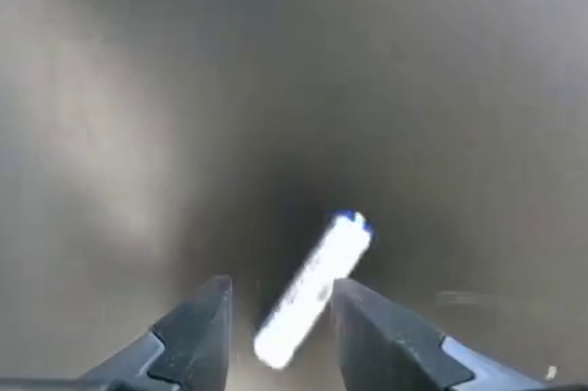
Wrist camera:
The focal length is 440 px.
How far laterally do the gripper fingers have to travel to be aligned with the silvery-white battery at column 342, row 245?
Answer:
Right 15 millimetres
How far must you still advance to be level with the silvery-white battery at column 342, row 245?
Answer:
6 millimetres
